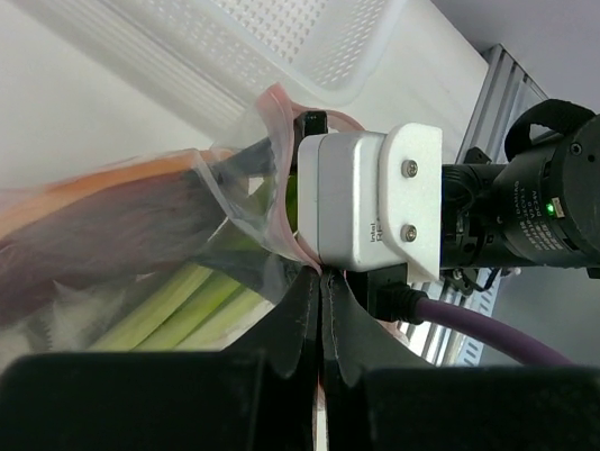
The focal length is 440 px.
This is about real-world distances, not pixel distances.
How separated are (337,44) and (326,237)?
14.20 inches

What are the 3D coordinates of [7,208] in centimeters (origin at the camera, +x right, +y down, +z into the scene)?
(-20.1, -1.2, 30.7)

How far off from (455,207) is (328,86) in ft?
0.712

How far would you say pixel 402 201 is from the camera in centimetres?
13.6

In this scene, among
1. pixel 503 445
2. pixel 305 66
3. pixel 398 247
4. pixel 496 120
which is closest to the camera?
pixel 503 445

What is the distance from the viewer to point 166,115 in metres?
0.395

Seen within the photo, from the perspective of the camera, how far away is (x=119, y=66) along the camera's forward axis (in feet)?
1.254

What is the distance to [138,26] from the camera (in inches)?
15.60

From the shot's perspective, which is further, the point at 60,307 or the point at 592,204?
the point at 60,307

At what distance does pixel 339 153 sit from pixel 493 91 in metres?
0.611

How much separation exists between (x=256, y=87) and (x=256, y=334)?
13.99 inches

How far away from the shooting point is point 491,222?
0.199 metres

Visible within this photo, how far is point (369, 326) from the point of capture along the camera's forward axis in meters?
0.093

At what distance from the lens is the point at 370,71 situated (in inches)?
15.04

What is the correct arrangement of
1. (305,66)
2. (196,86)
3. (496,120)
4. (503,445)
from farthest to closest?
(496,120)
(305,66)
(196,86)
(503,445)

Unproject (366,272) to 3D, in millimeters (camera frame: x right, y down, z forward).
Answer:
(21, 14, 134)

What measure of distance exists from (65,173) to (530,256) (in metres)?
0.330

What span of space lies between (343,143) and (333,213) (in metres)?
0.022

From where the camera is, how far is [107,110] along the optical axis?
1.216ft

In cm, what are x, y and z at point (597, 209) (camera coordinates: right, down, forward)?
(10.4, -0.5, 14.7)

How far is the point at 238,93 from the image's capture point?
432 millimetres

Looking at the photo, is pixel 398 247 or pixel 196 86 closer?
pixel 398 247

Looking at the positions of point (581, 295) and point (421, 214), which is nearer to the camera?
point (421, 214)
